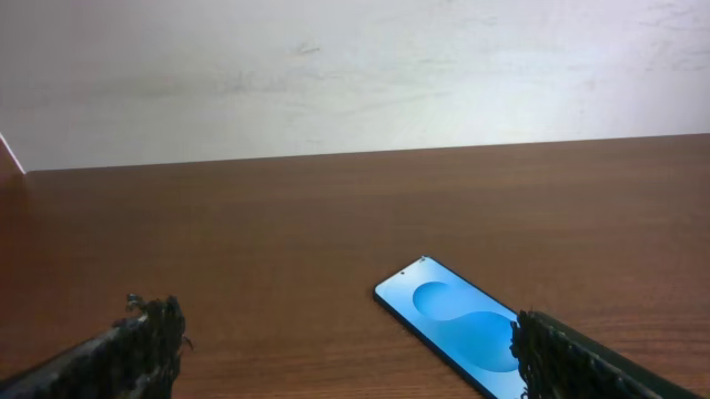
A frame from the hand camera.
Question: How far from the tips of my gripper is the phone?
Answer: 23 centimetres

